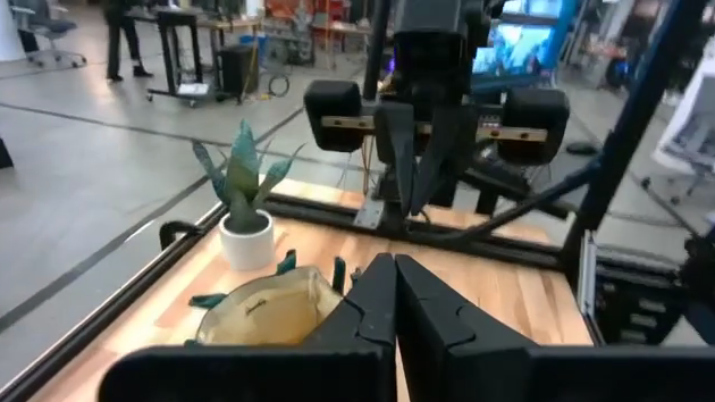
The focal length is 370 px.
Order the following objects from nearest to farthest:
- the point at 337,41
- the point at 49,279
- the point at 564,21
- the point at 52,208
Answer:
the point at 564,21 < the point at 49,279 < the point at 52,208 < the point at 337,41

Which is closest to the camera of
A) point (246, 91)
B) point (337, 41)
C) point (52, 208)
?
point (52, 208)

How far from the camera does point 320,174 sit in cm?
286.8

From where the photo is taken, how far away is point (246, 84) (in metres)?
4.25

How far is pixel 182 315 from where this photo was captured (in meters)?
0.56

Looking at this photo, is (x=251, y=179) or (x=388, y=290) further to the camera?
(x=251, y=179)

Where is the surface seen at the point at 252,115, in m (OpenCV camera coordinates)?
(-1.094, -0.892, 3.850)

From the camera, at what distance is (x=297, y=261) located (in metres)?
0.69

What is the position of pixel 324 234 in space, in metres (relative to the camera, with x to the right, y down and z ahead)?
(-0.071, 0.071, 0.777)

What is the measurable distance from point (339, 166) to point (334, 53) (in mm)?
3000

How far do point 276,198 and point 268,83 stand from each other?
169.96 inches

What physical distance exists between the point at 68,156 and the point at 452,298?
3.42 m

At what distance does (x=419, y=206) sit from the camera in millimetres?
236

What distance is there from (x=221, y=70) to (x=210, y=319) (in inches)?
163.55

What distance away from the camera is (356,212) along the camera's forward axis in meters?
0.83

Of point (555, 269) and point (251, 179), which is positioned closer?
point (251, 179)

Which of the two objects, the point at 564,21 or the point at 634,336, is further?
the point at 564,21

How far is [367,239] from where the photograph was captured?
0.77 metres

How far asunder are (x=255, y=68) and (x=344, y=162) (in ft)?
6.83

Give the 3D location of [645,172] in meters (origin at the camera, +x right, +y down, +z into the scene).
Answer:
(2.775, -0.279, 3.488)

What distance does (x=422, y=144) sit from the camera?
0.953 ft

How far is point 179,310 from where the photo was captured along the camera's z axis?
1.856ft

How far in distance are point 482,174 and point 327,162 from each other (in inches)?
86.29
